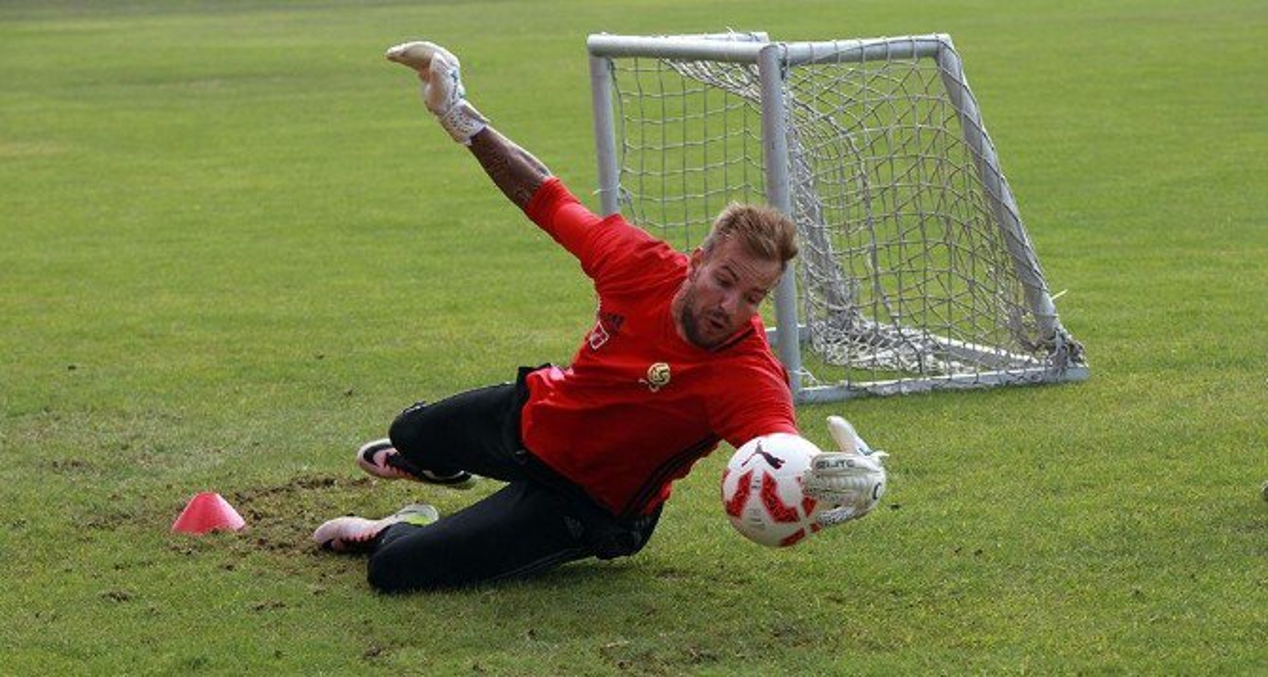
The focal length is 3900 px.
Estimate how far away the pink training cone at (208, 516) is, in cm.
1511.8
